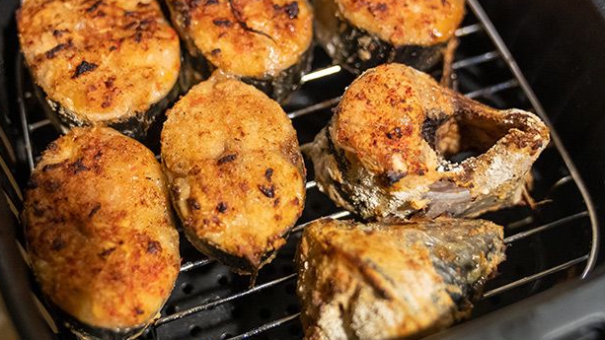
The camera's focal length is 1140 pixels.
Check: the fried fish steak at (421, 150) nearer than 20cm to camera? no
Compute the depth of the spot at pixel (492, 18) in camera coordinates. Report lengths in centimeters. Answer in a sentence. From the lens, the spot at pixel (492, 18) is about 49.4cm away.
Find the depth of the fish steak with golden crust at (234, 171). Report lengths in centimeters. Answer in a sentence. In camera coordinates, the fish steak with golden crust at (234, 171) has a depth of 40.4cm.
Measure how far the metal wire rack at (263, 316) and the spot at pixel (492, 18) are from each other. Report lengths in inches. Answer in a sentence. The Euclidean distance from the metal wire rack at (263, 316) to the spot at pixel (492, 18) measures 6.5in.
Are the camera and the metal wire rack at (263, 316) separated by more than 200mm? yes
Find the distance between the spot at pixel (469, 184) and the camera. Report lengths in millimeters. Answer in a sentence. The camera is separated from the spot at pixel (469, 184) by 410mm.
